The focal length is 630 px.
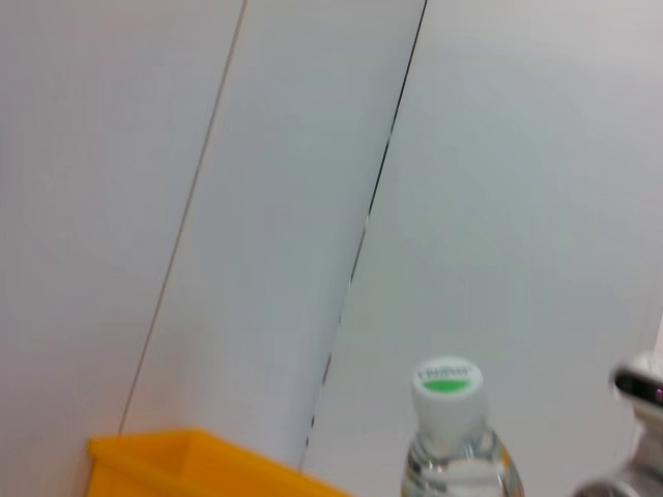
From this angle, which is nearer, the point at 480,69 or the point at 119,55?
the point at 119,55

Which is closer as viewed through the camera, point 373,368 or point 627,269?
point 627,269

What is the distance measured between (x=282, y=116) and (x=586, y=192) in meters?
0.42

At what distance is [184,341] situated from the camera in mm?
600

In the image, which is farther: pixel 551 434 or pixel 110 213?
pixel 551 434

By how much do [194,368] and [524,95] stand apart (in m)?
0.56

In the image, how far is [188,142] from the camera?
0.54 metres

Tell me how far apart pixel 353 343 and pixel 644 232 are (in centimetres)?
40.7

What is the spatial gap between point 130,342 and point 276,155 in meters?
0.25

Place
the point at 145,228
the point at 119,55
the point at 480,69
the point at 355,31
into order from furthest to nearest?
1. the point at 480,69
2. the point at 355,31
3. the point at 145,228
4. the point at 119,55

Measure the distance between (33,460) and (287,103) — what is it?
1.317 feet

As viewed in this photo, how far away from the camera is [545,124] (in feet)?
2.75

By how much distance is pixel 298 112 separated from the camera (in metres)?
0.68

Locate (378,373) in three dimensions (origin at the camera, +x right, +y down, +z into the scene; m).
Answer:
(0.077, 0.174, 0.895)

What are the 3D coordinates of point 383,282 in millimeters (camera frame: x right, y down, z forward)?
(86, 45, 909)

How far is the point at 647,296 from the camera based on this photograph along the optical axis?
30.69 inches

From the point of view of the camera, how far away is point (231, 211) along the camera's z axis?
61.6 cm

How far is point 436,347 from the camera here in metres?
0.87

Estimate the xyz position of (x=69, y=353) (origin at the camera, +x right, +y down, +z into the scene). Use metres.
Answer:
(-0.191, 0.077, 0.478)

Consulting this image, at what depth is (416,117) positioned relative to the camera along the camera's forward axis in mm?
903

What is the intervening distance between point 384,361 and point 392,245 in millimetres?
166

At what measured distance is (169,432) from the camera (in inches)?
23.47

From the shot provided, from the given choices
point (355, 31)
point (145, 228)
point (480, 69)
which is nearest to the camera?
point (145, 228)
